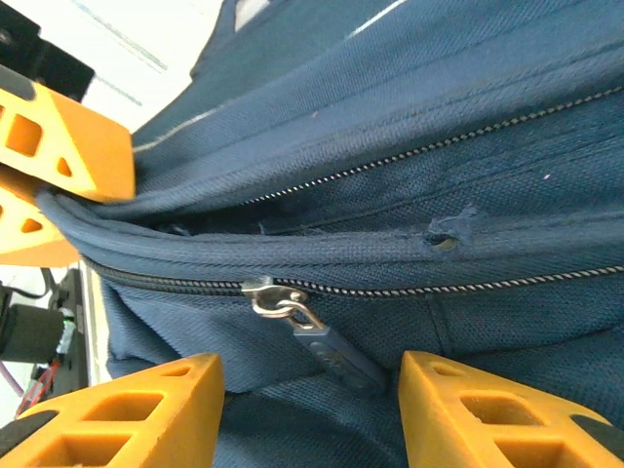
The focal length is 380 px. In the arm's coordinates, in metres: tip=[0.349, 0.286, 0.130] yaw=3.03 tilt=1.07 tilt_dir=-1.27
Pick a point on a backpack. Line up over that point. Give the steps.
Backpack: pixel (402, 168)
Where the gripper would land: (331, 379)
Offset right in the picture ≈ 0.033 m
Offset up in the picture ≈ 0.041 m
Picture right, in the arm's axes = (cos(yaw), sin(yaw)) = (cos(3.03), sin(3.03)) = (-0.994, 0.111)
Picture up, in the arm's axes = (-sin(yaw), cos(yaw)) = (-0.111, -0.994)
Move = offset right × picture right + offset up × picture up = 0.033 × (-0.994, 0.111) + 0.041 × (-0.111, -0.994) = (-0.037, -0.037) m
New position = tip + move = (0.349, 0.286) + (-0.037, -0.037) = (0.312, 0.249) m
Length of the move = √((-0.037)² + (-0.037)²) = 0.052 m
Lined up before moving (within 0.02 m)? 0.052 ≥ 0.02, so no
